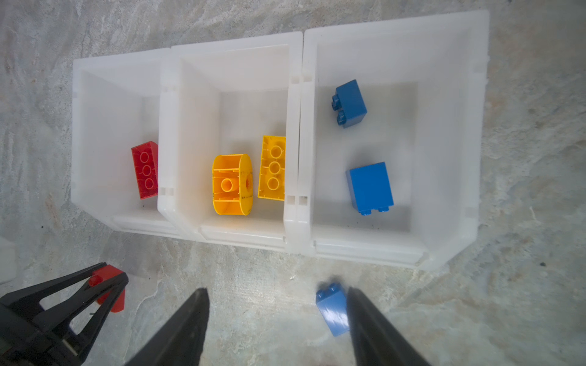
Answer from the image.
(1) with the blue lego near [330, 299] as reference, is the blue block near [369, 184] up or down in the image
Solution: Up.
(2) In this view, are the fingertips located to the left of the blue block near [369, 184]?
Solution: Yes.
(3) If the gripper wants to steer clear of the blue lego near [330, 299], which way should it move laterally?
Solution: Left.
